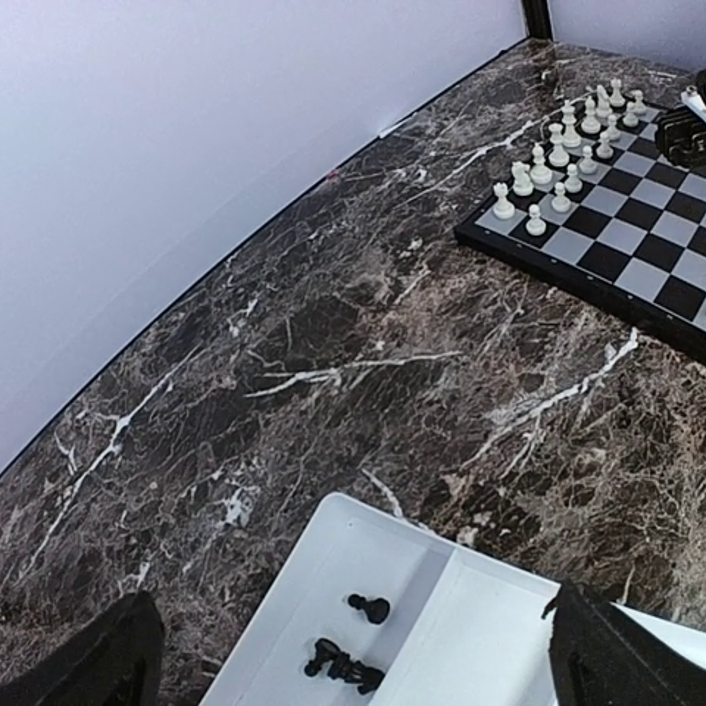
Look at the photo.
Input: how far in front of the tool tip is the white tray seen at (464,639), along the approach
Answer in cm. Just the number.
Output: 9.2
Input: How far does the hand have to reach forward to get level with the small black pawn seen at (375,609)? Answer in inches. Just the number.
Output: 4.5
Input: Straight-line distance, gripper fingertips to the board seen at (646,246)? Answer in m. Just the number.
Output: 0.348
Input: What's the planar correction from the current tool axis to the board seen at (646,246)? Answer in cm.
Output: right 22.0 / up 2.9
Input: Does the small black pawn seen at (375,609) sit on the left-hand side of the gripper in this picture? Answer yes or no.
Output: No
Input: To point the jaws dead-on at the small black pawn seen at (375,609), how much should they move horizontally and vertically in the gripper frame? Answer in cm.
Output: right 1.4 / down 14.5
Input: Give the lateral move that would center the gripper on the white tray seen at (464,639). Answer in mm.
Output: right 61
